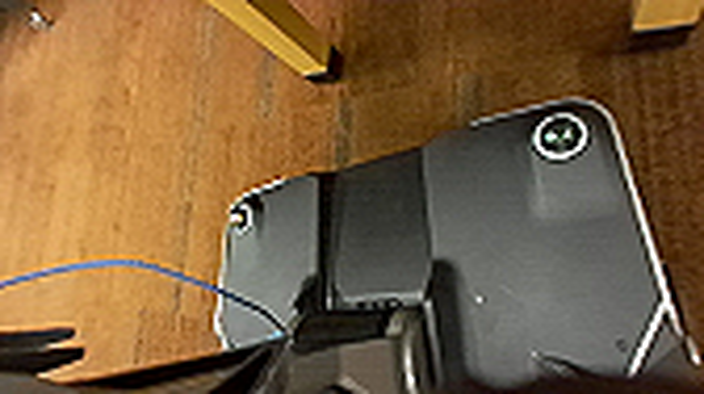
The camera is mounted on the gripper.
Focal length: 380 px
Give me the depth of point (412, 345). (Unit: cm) roughly 40 centimeters
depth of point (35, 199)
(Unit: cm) roughly 207 centimeters
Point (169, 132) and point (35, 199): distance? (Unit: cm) roughly 124 centimeters
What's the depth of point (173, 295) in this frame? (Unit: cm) roughly 122 centimeters
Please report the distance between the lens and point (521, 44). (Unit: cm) roughly 78 centimeters
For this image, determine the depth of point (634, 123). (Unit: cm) roughly 65 centimeters
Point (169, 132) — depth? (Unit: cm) roughly 144 centimeters
